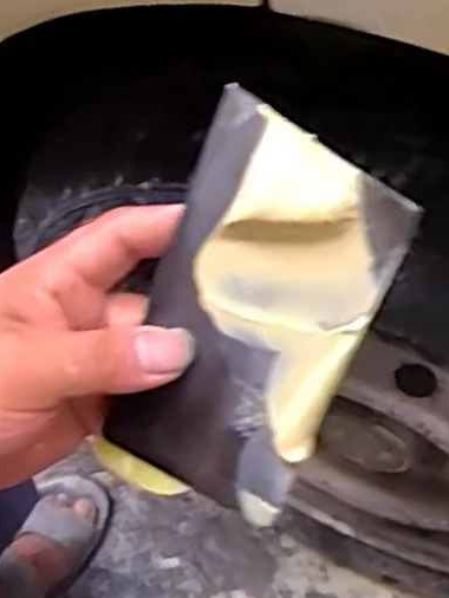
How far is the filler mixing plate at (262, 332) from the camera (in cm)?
30.2
